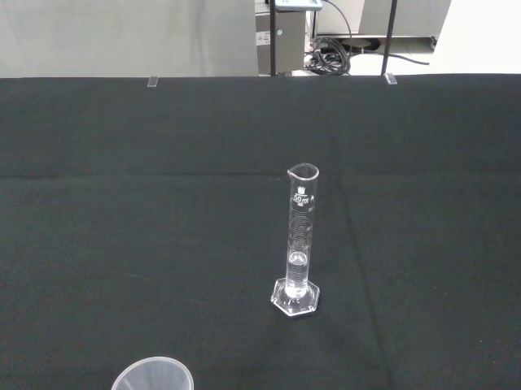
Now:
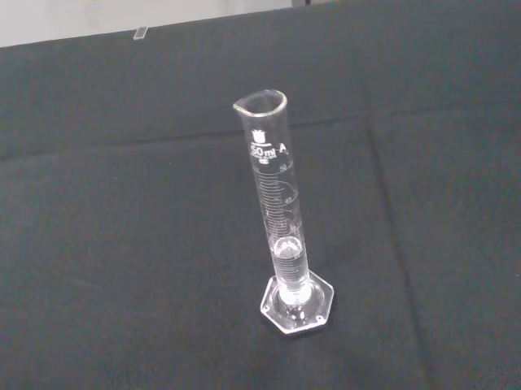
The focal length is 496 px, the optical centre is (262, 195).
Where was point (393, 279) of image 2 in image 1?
[357, 286]
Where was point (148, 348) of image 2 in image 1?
[194, 322]
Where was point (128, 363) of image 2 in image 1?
[181, 331]
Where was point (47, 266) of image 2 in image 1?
[107, 262]
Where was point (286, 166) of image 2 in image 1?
[311, 208]
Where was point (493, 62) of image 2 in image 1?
[425, 141]
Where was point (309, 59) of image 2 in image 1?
[293, 122]
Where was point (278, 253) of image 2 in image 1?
[292, 261]
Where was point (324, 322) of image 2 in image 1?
[314, 310]
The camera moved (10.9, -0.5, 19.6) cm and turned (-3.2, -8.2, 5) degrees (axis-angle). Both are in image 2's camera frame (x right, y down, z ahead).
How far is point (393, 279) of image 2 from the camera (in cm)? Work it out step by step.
In image 1: (357, 286)
Lens distortion: small
Without the rotation = (357, 286) rotated by (3.2, 8.2, -5) degrees = (439, 249)
Shift in x = 439 - 393 = 46 px
Pixels from centre = 439 - 262 = 177 px
Depth = (focal length * move right - pixels from centre * move ahead) / shift = (496 * 10.9 - 177 * 19.6) / 46 = (5406.4 - 3469.2) / 46 = 1937.2 / 46 = 42.1 cm
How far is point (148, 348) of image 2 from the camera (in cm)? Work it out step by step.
In image 1: (194, 322)
Lens distortion: small
Without the rotation = (194, 322) rotated by (3.2, 8.2, -5) degrees = (276, 294)
Shift in x = 276 - 148 = 128 px
Pixels from centre = 276 - 262 = 14 px
Depth = (focal length * move right - pixels from centre * move ahead) / shift = (496 * 10.9 - 14 * 19.6) / 128 = (5406.4 - 274.4) / 128 = 5132 / 128 = 40.1 cm
